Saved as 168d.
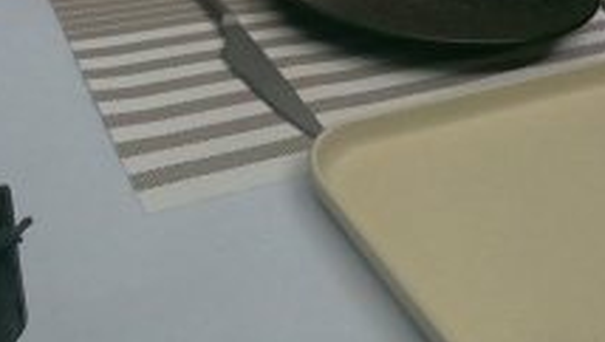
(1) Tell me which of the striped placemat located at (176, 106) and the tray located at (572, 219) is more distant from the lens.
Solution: the striped placemat
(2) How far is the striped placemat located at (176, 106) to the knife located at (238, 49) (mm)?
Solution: 61 millimetres
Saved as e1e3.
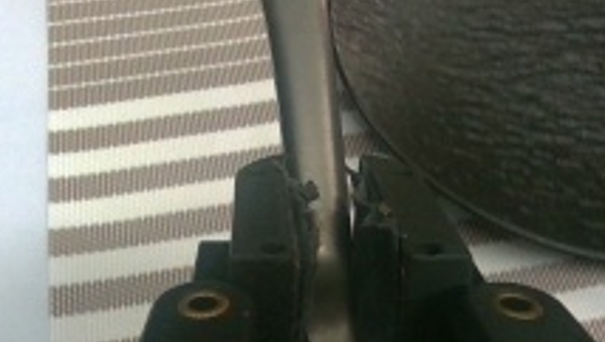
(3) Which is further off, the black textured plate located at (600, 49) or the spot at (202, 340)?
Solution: the black textured plate located at (600, 49)
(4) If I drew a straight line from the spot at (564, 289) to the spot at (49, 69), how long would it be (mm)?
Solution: 223 millimetres
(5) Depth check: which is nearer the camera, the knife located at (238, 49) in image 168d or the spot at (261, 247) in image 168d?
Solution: the spot at (261, 247) in image 168d
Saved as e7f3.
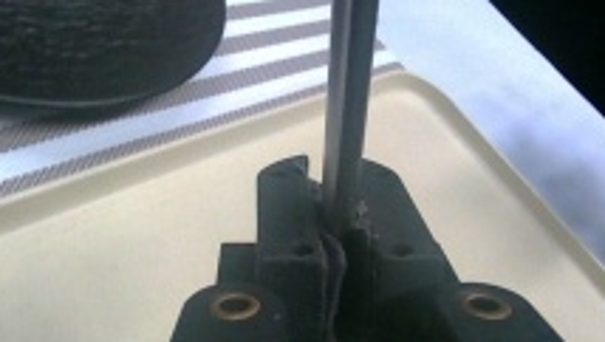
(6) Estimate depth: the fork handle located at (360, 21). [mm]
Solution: 79 millimetres
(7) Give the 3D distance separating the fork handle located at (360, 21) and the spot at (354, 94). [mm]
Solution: 10 millimetres
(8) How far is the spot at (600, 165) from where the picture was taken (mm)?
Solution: 490 millimetres
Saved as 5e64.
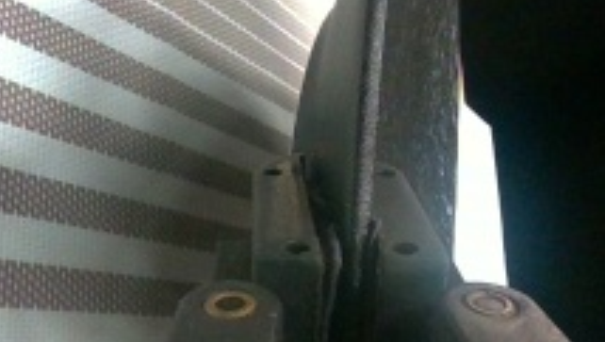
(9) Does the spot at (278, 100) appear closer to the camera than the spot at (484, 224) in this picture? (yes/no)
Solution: yes
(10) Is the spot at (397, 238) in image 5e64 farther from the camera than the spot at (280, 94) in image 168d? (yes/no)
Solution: no
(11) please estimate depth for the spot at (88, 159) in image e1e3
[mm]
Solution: 237 millimetres
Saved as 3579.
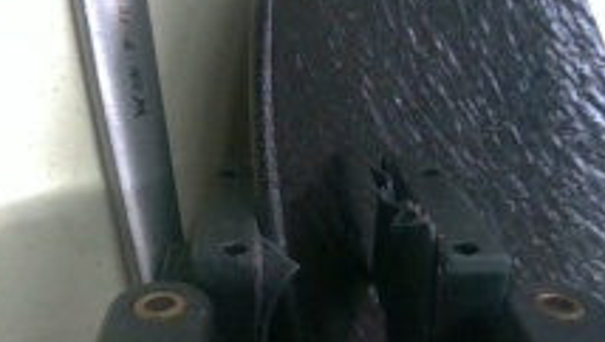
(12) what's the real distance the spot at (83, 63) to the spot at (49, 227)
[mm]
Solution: 27 millimetres
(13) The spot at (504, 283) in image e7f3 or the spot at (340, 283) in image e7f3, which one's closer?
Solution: the spot at (340, 283) in image e7f3
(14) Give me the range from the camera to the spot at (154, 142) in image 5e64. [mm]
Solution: 192 millimetres
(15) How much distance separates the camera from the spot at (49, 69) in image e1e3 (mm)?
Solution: 261 millimetres
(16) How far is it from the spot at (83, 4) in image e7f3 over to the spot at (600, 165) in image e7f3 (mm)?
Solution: 400 millimetres
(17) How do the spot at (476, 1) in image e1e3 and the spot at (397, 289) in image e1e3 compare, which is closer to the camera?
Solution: the spot at (397, 289) in image e1e3
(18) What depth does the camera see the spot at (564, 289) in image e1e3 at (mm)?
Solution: 218 millimetres
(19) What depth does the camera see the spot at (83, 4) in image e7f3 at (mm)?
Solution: 280 millimetres
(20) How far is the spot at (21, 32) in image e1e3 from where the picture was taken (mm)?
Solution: 272 millimetres
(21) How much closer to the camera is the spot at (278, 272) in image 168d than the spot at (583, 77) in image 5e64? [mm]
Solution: 1006 millimetres
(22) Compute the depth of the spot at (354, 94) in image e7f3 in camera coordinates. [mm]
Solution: 84 millimetres
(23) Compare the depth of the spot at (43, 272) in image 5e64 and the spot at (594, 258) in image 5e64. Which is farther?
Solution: the spot at (594, 258) in image 5e64
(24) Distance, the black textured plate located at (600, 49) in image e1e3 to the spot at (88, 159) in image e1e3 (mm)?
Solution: 218 millimetres
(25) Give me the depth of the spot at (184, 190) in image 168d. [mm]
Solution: 245 millimetres
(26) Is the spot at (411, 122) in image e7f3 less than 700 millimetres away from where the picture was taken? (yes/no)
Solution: yes
